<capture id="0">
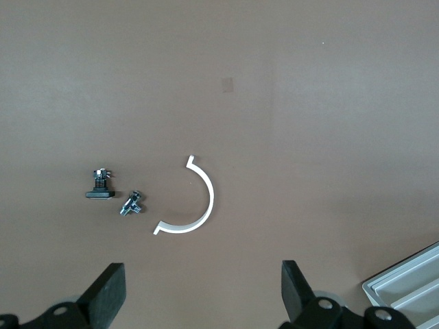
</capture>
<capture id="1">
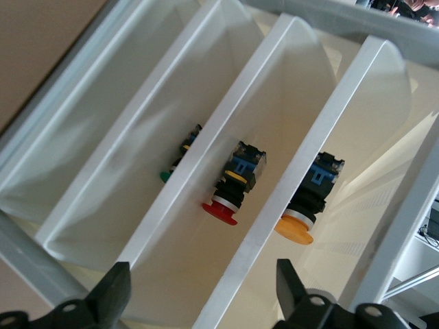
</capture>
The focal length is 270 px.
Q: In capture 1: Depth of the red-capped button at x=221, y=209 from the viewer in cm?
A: 26.0 centimetres
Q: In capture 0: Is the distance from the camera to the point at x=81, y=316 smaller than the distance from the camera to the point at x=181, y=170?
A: yes
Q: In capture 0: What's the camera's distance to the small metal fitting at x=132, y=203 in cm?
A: 57.6 centimetres
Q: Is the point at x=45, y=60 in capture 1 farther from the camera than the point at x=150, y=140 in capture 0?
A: no
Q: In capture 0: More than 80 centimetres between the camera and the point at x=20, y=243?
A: no
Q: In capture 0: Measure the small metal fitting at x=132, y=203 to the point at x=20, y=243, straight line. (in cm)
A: 28.0 centimetres
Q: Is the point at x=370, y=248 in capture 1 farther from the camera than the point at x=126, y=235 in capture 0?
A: no
